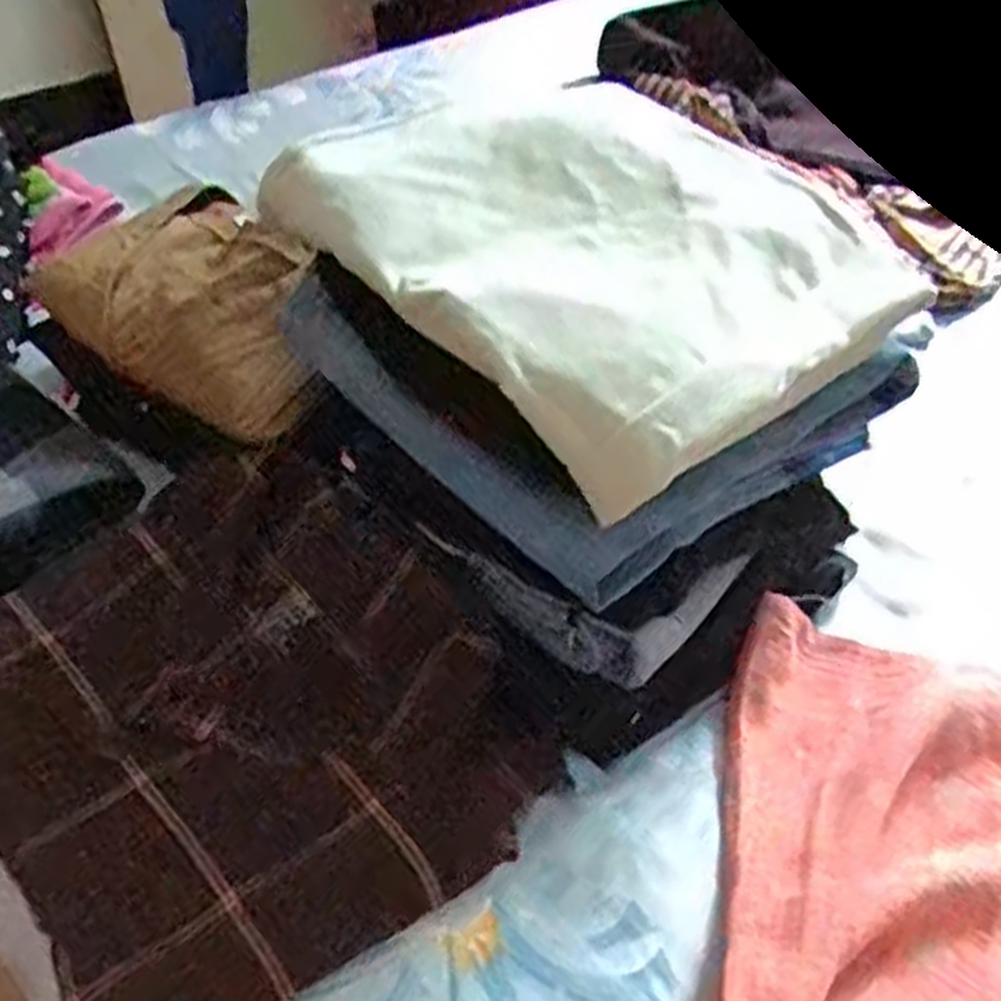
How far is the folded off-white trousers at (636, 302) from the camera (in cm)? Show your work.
Edge pixels: (258, 195), (932, 298)
Real span ≈ 34.9 cm
Span in pixels = √((932 − 258)² + (298 − 195)²) = 682 px
Focal length ≈ 1010 px
Distance from the camera = focal length × real span / span in pixels = 1010 × 34.9 / 682 = 51.7 cm
